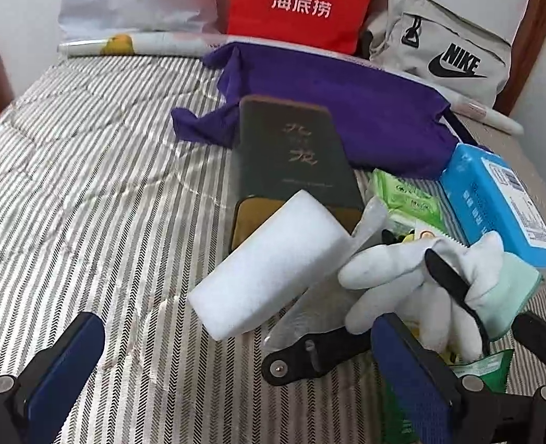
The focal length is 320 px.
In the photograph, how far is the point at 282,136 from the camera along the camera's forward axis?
0.21 m

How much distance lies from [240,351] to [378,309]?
8.4 centimetres

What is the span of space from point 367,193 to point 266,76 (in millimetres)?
223

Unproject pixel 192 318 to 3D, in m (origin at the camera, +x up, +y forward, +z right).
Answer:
(-0.059, 0.185, -0.048)

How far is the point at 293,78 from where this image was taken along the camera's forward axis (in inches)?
16.17

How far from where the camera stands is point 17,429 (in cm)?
4.3

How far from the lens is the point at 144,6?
0.35 meters

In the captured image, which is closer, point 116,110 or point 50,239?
point 50,239

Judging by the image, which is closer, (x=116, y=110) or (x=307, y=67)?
(x=116, y=110)

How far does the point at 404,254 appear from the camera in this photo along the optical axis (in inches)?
7.03

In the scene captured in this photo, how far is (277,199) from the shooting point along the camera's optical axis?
0.17 metres

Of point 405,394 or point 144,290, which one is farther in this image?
point 144,290

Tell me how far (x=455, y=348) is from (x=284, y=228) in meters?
0.14

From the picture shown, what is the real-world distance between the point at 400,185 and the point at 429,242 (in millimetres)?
96

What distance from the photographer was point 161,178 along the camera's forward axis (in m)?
0.25

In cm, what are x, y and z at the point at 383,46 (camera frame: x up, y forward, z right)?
(31.7, 49.7, 20.9)

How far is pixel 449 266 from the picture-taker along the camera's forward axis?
0.18m

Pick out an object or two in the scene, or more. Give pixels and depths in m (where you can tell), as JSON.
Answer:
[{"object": "striped mattress", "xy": [77, 195], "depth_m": 0.223}, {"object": "purple cloth", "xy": [333, 112]}, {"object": "white foam block", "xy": [276, 263], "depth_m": 0.140}, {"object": "grey bag", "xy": [437, 49], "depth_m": 0.457}, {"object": "dark box", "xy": [296, 159], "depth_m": 0.200}]
